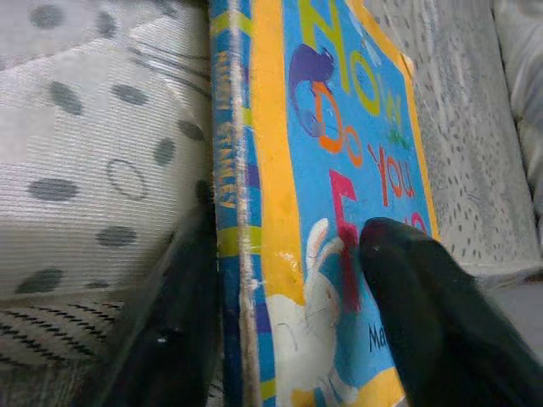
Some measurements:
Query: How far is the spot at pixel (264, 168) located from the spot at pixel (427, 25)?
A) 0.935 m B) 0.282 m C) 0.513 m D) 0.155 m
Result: B
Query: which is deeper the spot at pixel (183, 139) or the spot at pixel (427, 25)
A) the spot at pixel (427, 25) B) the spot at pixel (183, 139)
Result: A
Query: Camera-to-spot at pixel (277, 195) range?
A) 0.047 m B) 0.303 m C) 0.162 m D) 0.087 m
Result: D
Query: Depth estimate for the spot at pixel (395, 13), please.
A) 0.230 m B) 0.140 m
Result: A
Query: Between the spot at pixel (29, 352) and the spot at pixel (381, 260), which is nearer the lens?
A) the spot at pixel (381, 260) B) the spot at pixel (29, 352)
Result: B
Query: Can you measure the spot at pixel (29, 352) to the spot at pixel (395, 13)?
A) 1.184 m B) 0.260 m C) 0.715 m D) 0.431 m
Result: B
